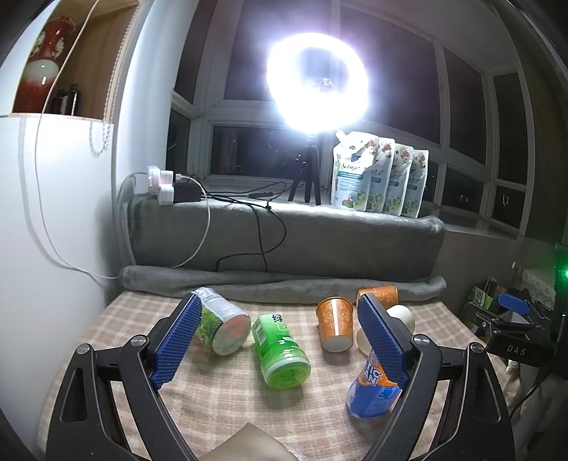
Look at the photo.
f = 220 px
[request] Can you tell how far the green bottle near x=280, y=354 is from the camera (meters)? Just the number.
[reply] 0.256
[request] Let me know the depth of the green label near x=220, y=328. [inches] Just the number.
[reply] 10.9
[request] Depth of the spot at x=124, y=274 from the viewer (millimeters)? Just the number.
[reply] 404
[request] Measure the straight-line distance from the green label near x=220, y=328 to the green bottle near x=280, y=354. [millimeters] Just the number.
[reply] 91
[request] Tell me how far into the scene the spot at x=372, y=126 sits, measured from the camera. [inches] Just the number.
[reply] 43.7
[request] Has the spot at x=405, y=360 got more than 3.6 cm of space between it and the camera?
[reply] yes
